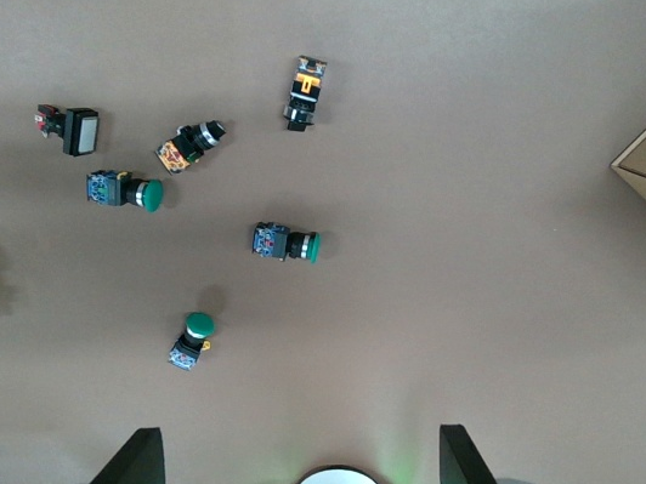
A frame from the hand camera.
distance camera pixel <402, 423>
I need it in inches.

About 27.2 in.

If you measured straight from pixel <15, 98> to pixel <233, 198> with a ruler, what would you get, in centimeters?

About 26.8 cm.

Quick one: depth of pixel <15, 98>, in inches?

About 21.4 in.

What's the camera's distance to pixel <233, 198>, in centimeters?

About 57.5 cm.

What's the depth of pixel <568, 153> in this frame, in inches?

About 21.1 in.

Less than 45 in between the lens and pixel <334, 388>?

Yes.

